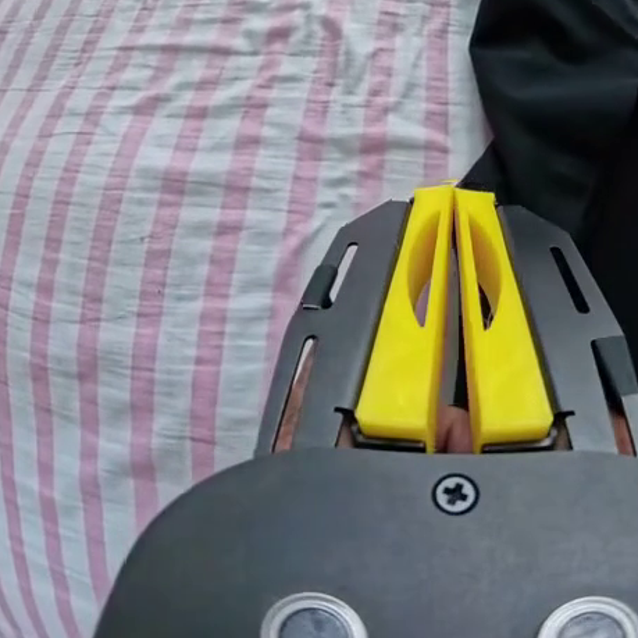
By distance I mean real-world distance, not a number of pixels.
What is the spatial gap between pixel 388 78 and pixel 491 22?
0.078m

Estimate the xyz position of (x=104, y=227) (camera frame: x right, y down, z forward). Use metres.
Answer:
(-0.123, -0.042, 0.209)

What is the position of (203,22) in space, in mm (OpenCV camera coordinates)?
(-91, -183, 212)

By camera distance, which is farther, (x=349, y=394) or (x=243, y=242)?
(x=243, y=242)

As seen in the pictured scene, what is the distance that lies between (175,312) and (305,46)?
6.75 inches

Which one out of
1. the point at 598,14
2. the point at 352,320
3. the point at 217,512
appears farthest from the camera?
the point at 598,14

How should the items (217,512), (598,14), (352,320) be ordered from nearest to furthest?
(217,512), (352,320), (598,14)

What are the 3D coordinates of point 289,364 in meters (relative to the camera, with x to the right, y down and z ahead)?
(-0.006, 0.009, 0.083)

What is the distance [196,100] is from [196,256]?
9.3 cm

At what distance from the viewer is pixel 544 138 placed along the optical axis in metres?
0.177

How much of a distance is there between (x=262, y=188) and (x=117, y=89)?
0.412ft

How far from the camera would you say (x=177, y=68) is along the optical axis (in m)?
0.212

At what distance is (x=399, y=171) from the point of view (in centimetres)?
20.0

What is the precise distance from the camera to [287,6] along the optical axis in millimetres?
207

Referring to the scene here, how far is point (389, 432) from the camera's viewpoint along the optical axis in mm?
70

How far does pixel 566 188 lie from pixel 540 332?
164 mm

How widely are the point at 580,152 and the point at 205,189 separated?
0.706 feet

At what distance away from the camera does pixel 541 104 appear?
0.558 feet

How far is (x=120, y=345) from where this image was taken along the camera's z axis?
0.690ft

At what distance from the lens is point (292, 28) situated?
206 millimetres

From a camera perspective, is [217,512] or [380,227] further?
[380,227]

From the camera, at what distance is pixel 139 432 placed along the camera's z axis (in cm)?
21.2

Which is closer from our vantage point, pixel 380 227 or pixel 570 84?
pixel 380 227
